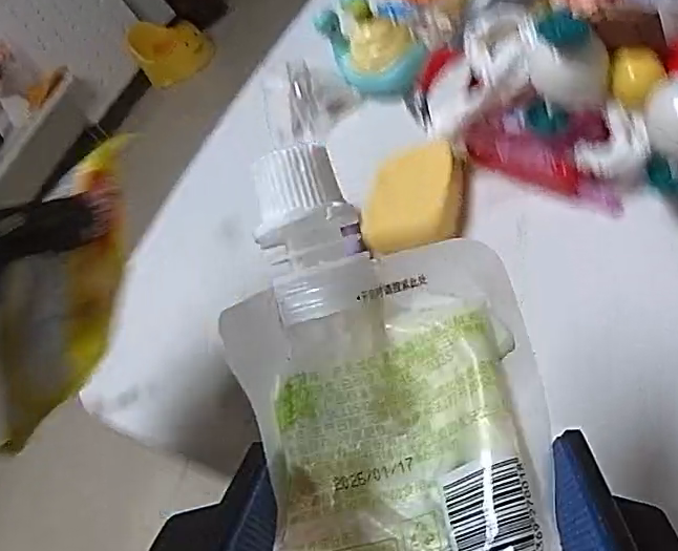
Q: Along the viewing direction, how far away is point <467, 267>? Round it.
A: 14 cm
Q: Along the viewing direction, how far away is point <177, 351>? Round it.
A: 38 cm
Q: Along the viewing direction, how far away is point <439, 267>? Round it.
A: 14 cm
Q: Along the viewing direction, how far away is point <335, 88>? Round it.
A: 43 cm
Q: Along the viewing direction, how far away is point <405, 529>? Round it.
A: 12 cm
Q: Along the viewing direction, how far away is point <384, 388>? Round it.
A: 13 cm
